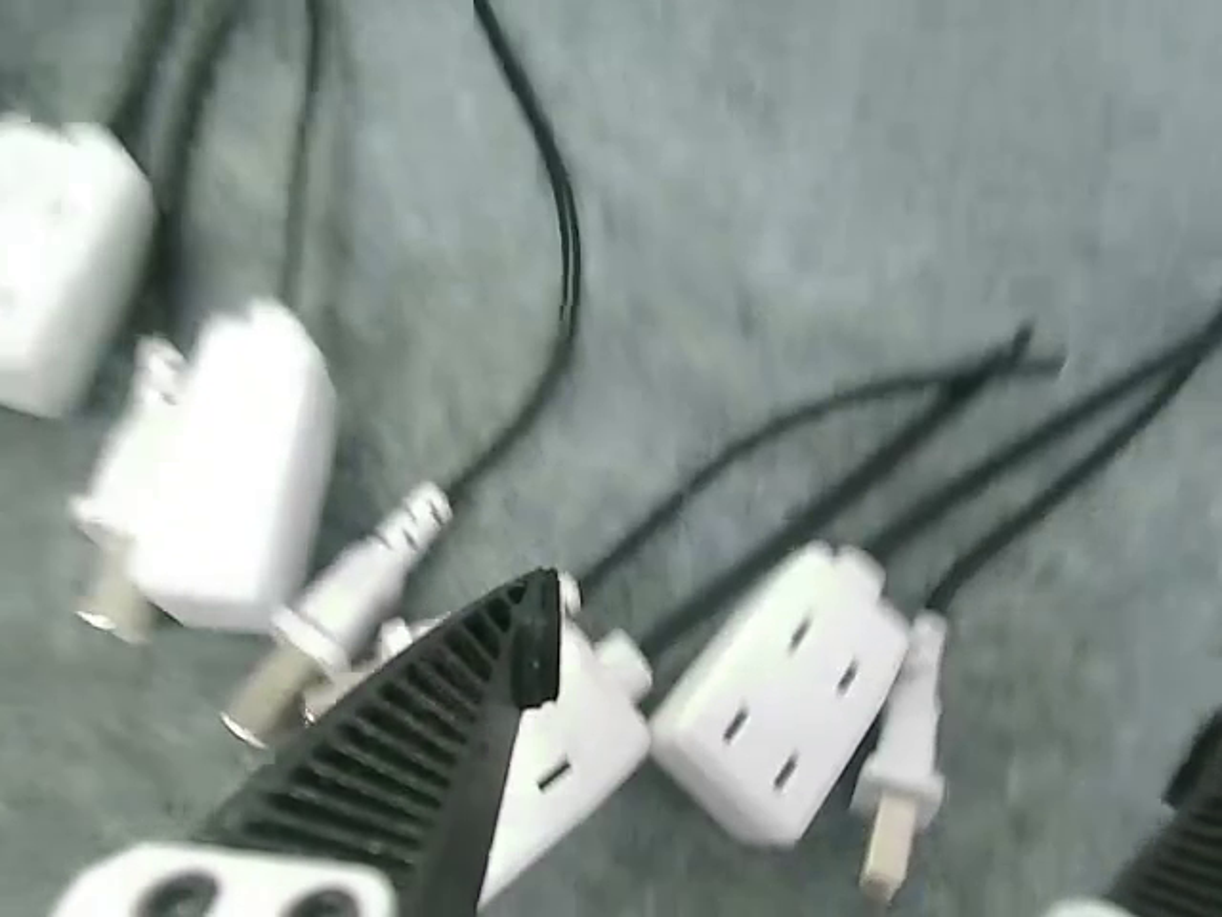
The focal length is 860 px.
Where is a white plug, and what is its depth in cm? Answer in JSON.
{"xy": [760, 725], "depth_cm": 15.2}
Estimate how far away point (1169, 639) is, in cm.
19.4
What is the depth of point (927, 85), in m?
0.227
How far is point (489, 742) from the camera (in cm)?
9.8
